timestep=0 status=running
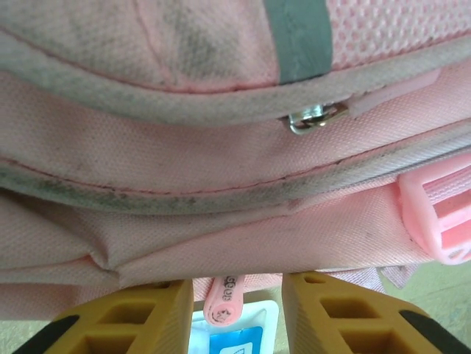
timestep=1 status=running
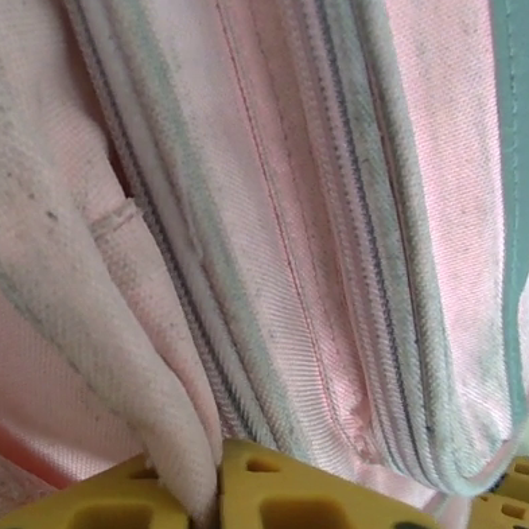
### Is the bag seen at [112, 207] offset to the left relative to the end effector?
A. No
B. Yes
B. Yes

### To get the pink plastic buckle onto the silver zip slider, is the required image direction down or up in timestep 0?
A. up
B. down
A. up

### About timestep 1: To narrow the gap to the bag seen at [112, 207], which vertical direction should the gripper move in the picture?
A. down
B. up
B. up

